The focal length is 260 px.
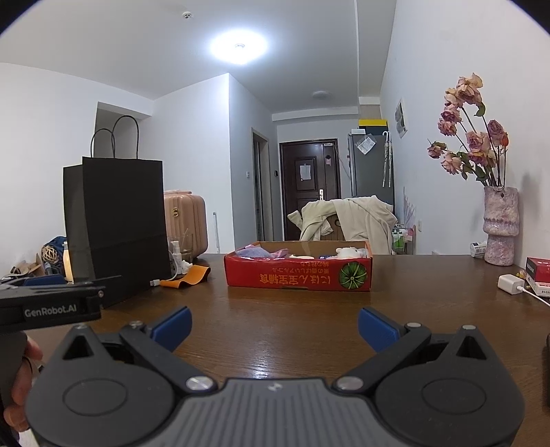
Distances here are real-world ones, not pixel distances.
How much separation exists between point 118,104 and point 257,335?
146.56 inches

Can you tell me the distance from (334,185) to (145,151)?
11.289 feet

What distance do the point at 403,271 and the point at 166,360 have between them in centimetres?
67.2

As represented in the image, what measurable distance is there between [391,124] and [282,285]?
9.602 feet

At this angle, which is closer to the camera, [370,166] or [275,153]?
[370,166]

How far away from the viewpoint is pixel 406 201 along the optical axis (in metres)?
2.338

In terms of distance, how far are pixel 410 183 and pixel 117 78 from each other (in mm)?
3655

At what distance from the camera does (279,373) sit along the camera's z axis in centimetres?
27.1

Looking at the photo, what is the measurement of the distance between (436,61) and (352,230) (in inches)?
44.79

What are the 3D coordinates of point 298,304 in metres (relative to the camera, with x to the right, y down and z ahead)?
(0.042, 0.105, 0.473)

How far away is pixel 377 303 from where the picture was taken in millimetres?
445

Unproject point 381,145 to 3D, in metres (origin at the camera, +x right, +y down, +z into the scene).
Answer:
(1.340, -1.309, 2.877)

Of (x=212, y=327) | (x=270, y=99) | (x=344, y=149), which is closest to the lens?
(x=212, y=327)

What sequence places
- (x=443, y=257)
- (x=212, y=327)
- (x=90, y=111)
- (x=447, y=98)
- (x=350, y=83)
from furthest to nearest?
(x=350, y=83) > (x=90, y=111) > (x=443, y=257) > (x=447, y=98) > (x=212, y=327)

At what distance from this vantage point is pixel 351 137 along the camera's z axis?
2.982m

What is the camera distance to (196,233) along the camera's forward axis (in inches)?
34.42

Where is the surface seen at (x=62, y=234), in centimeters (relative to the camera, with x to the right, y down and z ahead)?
(-229.2, -15.2, 203.1)

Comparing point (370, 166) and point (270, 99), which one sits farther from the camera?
point (270, 99)

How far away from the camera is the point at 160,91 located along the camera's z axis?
9.755ft

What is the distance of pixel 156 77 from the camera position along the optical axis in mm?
2544

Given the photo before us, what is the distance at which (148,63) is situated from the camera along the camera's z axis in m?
2.142

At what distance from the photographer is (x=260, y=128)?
3.961 metres

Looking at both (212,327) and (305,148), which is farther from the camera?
(305,148)
